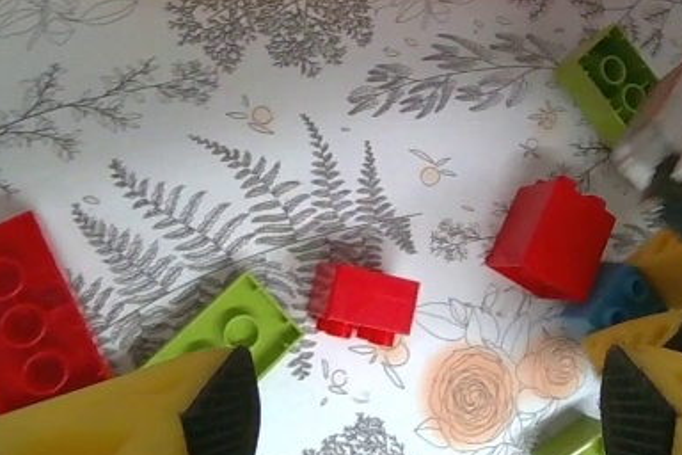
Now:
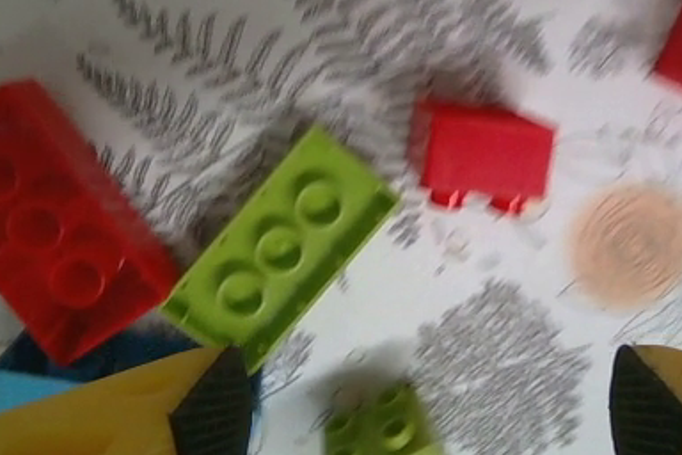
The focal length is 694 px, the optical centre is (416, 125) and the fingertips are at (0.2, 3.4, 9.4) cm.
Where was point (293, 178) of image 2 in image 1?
[223, 312]
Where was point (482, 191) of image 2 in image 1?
[365, 328]
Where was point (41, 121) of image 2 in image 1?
[49, 243]
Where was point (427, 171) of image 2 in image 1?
[327, 308]
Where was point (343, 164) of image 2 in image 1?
[263, 303]
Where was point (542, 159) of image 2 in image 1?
[410, 305]
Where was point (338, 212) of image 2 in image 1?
[255, 341]
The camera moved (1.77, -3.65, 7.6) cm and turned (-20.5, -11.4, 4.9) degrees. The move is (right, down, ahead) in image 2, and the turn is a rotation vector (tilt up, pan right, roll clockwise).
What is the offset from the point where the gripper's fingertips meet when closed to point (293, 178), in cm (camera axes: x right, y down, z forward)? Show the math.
In image 1: (223, 312)
Lens distortion: small
Without the rotation = (223, 312) rotated by (20.5, 11.4, -4.9) degrees = (376, 66)
Parallax in y = 66 - 178 = -112 px
Pixels from centre = 66 - 125 = -59 px
Depth = (focal length * move down - pixels from centre * move ahead) / parallax = (694 * (-3.65) - (-59) * 7.6) / (-112) = (-2533.1 - (-448.4)) / (-112) = -2084.7 / (-112) = 18.6 cm
Right of the camera = (x - centre x) * depth / focal length = (293 - 416) * 18.6 / 694 = -3.3 cm
Down from the camera = (y - centre y) * depth / focal length = (178 - 125) * 18.6 / 694 = 1.4 cm
From the fingertips = (right, down, depth) - fingertips = (-3.3, 1.4, 18.6) - (0.2, 3.4, 9.4) = (-3.5, -2.0, 9.2) cm
Is that point where the fingertips would close? no
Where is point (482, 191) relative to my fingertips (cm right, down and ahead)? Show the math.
In image 1: (365, 328)
Lens distortion: small
Without the rotation = (365, 328) rotated by (20.5, 11.4, -4.9) degrees = (511, 72)
Parallax in y = 72 - 191 = -119 px
Pixels from centre = 72 - 125 = -53 px
Depth = (focal length * move down - pixels from centre * move ahead) / parallax = (694 * (-3.65) - (-53) * 7.6) / (-119) = (-2533.1 - (-402.8)) / (-119) = -2130.3 / (-119) = 17.9 cm
Right of the camera = (x - centre x) * depth / focal length = (482 - 416) * 17.9 / 694 = 1.7 cm
Down from the camera = (y - centre y) * depth / focal length = (191 - 125) * 17.9 / 694 = 1.7 cm
From the fingertips = (right, down, depth) - fingertips = (1.7, 1.7, 17.9) - (0.2, 3.4, 9.4) = (1.5, -1.7, 8.5) cm
Is that point where the fingertips would close? no
